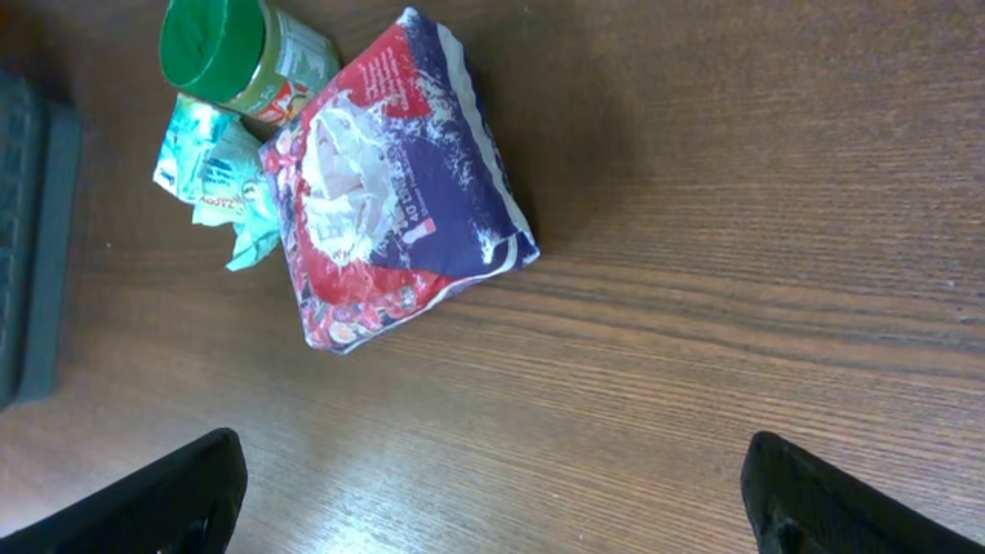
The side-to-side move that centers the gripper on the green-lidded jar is 13.4 centimeters left.
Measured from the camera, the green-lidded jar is 27.4 centimeters away.
